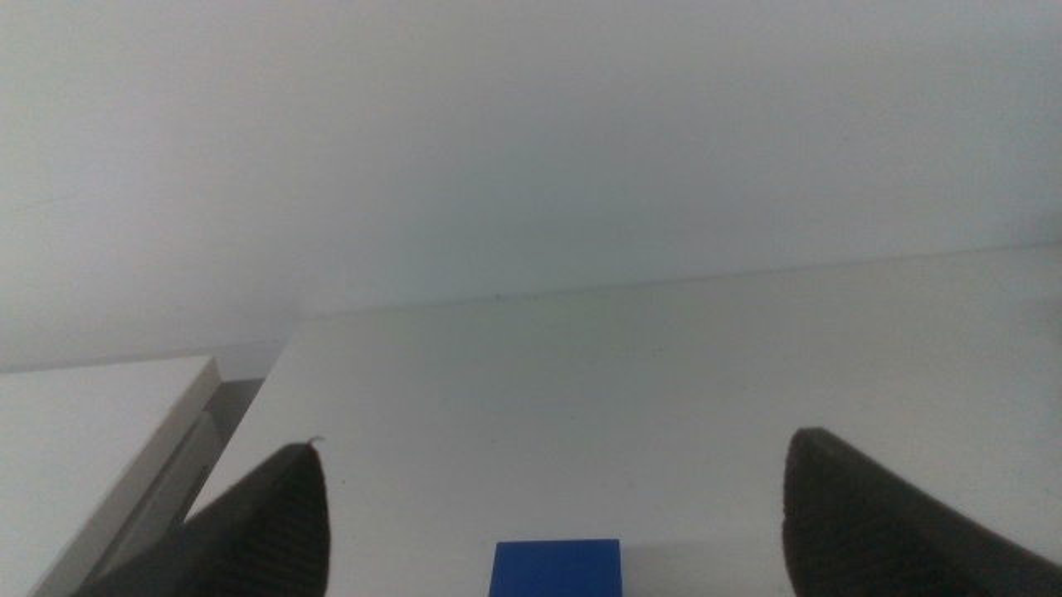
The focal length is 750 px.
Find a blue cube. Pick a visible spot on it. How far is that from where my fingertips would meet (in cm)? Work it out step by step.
Where the fingertips would meet: pixel (555, 494), depth ≈ 11.9 cm
Blue cube: pixel (543, 569), depth ≈ 29.1 cm
Ahead = object depth - fingertip depth = 29.1 - 11.9 = 17.2 cm
Right of the fingertips ≈ 0.1 cm
Down from the fingertips ≈ 7.4 cm
Straight-line distance = √(ahead² + right² + down²) = √(17.2² + 0.1² + 7.4²) = 18.7 cm
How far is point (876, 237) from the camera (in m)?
0.627
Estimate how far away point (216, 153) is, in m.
0.589
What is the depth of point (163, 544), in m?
0.088
